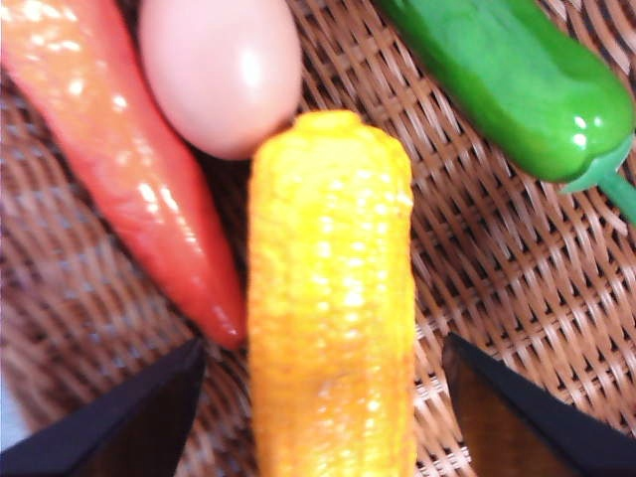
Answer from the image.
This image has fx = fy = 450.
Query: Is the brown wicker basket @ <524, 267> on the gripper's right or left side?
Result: Right
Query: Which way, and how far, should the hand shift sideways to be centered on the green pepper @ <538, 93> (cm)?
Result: 5.2 cm right
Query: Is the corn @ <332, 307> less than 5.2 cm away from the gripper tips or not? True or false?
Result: True
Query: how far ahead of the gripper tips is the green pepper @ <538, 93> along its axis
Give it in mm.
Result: 14 mm
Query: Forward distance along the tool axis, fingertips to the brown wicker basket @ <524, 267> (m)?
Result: 0.030 m
